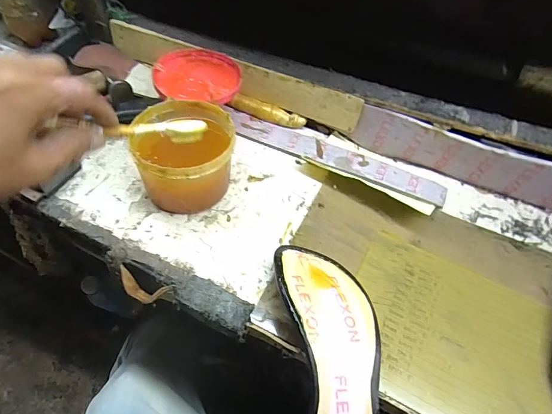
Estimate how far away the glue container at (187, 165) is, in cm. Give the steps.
Edge pixels: (181, 100), (181, 214)
True size ~ 14.0 cm
Size in pixels = 214 - 100 = 114 px
Focal length ~ 350 px
Distance = focal length * true size / size in pixels = 350 * 14.0 / 114 = 43.0 cm
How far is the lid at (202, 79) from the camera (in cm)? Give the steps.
Edge pixels: (152, 70), (241, 80)
True size ~ 12.1 cm
Size in pixels = sqrt((241 - 152)**2 + (80 - 70)**2) = 90 px
Distance = focal length * true size / size in pixels = 350 * 12.1 / 90 = 47.1 cm
